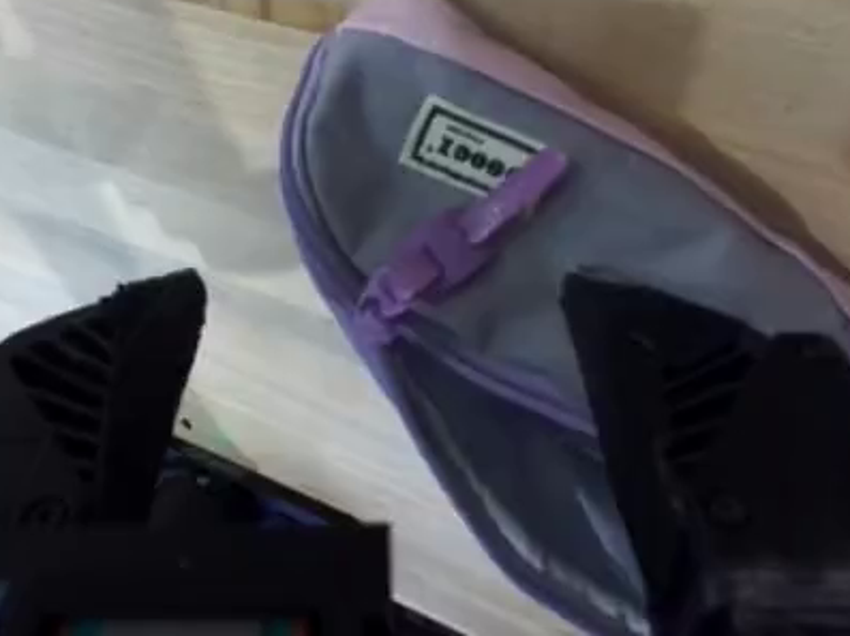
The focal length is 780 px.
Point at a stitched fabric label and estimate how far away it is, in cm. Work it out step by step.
Position in the image: (461, 150)
Edges: (411, 126), (509, 171)
Size in pixels = sqrt((509 - 411)^2 + (171 - 126)^2) = 108 px
Physical size: about 2.9 cm
Distance from the camera = focal length * physical size / size in pixels = 780 * 2.9 / 108 = 20.9 cm
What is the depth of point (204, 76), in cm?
30.9
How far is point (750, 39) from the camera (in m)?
0.217
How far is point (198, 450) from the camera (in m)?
0.478
